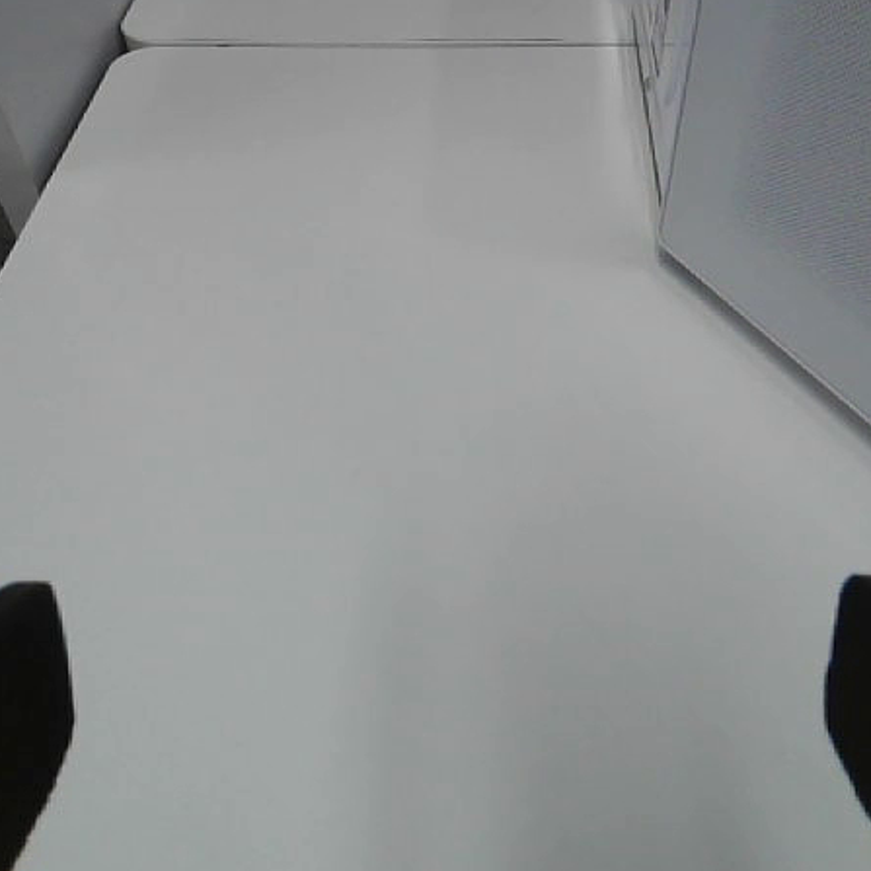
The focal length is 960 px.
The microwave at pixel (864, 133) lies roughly 12.8 inches from the fingertips.
